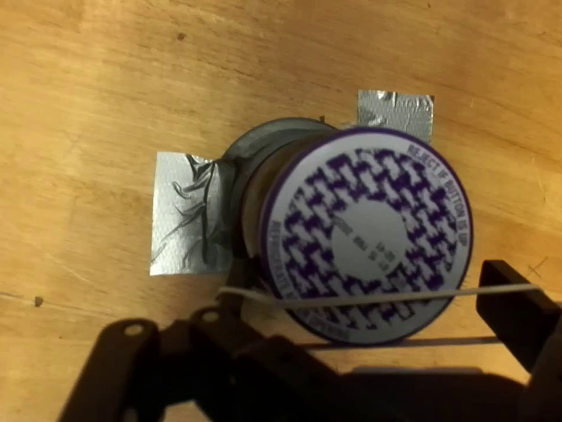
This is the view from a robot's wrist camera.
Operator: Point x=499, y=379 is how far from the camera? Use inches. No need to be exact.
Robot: The depth is 4in.
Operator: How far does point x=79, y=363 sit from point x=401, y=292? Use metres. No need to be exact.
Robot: approx 0.21m
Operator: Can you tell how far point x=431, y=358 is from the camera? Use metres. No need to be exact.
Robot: It's roughly 0.28m from the lens.
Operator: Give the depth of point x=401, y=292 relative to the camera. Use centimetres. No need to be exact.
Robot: Depth: 13cm.
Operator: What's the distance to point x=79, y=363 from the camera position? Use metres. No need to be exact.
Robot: It's 0.26m away.
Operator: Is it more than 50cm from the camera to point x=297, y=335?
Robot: Nope.
